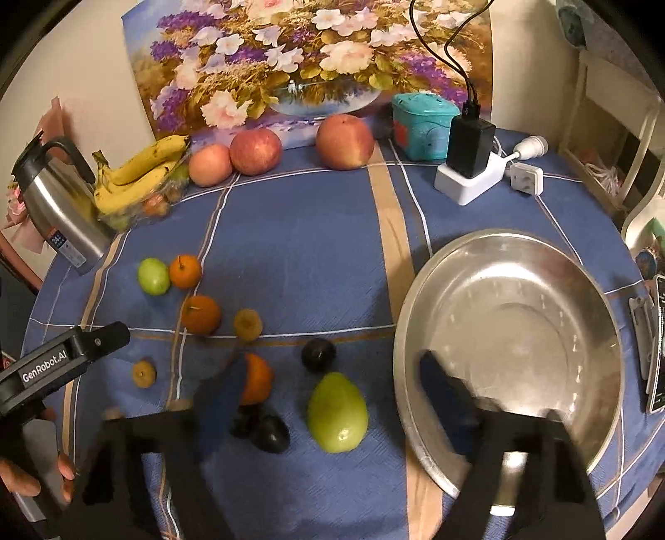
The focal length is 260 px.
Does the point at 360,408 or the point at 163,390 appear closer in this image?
the point at 360,408

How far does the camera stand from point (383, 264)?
22.5 centimetres

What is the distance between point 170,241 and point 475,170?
15.44 inches

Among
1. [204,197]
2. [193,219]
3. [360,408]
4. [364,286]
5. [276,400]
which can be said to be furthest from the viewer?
[204,197]

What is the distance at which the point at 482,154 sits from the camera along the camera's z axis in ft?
0.704

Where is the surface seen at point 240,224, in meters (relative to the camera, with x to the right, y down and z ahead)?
(-0.107, -0.072, 0.282)

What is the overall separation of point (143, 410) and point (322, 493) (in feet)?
0.603

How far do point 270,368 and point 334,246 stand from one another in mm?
127

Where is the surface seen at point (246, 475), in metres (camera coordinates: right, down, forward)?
(-0.064, 0.144, 0.145)

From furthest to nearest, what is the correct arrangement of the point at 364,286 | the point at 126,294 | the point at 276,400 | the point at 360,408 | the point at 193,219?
the point at 193,219 → the point at 126,294 → the point at 364,286 → the point at 276,400 → the point at 360,408

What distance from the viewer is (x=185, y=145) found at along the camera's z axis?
0.292m

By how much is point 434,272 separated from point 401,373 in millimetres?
82

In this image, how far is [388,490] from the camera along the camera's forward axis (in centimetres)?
13.0

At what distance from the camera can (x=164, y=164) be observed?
0.305 meters

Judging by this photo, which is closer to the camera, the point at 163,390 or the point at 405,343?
the point at 405,343

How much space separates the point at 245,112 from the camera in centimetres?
31.9

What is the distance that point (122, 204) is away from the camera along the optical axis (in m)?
0.285

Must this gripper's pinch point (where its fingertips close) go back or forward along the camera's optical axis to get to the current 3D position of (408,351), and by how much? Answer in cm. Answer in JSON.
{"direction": "forward", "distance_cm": 2.9}

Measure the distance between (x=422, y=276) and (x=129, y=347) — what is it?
12.05 inches

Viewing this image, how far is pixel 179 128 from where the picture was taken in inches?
12.68

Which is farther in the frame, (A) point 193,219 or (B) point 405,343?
(A) point 193,219

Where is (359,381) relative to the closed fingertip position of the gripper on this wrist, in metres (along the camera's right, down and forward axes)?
(0.019, 0.035, 0.048)

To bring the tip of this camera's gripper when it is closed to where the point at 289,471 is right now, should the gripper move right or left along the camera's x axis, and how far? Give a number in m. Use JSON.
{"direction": "left", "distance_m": 0.031}

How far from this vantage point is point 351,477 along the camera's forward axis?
0.459ft

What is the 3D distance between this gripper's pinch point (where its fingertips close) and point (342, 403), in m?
0.038

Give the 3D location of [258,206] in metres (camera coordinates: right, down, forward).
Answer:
(-0.090, -0.097, 0.295)

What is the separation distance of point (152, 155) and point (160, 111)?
107 mm
